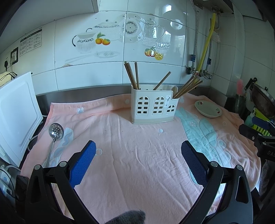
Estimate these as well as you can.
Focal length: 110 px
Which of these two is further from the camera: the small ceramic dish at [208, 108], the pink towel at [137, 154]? the small ceramic dish
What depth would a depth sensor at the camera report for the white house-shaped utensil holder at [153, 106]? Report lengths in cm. approximately 39.1 cm
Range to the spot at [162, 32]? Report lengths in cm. approximately 39.9 cm
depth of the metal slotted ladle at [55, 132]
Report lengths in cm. approximately 28.9 cm
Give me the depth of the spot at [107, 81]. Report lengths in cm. approximately 46.1 cm
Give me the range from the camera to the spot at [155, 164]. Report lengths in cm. approximately 26.6 cm
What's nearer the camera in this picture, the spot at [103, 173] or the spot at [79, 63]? the spot at [103, 173]
